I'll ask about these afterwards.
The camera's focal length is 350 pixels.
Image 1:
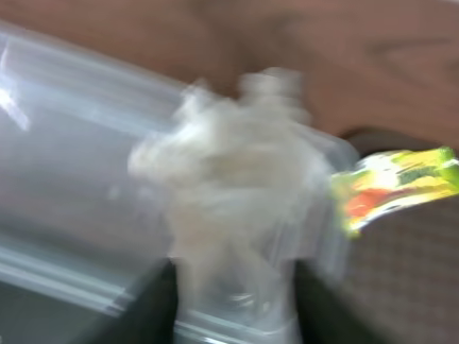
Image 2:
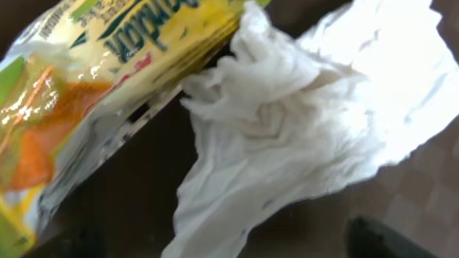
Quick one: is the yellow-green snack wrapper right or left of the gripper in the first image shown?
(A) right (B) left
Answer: (A)
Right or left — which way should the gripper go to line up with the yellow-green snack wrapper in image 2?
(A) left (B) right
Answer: (A)
